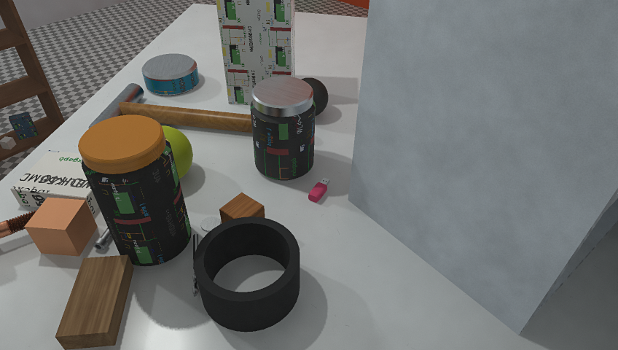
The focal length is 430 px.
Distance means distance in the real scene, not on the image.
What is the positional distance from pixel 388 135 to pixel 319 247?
13.8 centimetres

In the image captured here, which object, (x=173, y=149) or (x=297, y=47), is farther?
(x=297, y=47)

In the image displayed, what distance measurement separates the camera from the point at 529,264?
13.16 inches

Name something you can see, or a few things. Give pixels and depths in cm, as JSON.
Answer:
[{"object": "plug", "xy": [318, 190], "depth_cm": 49.5}, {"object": "coin", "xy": [210, 223], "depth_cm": 46.6}, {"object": "hammer", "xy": [173, 114], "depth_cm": 59.1}, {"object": "jar", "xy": [283, 127], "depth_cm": 46.5}]

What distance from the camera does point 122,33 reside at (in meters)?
2.582

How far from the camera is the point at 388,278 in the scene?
0.418 m

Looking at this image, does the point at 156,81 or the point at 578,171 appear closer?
the point at 578,171

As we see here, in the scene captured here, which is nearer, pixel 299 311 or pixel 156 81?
pixel 299 311

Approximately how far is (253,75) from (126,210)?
1.041ft

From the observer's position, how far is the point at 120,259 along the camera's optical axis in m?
0.403

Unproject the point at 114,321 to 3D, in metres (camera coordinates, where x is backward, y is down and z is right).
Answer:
(-0.362, 0.125, -0.166)

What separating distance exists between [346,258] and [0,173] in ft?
5.505

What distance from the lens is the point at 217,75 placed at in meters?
0.722

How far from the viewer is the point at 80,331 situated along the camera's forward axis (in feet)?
1.142

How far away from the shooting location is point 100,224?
18.31 inches

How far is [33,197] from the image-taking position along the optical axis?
47.1cm

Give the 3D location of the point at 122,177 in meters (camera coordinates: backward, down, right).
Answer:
(-0.345, 0.002, -0.152)

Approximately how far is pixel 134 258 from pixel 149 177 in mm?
102
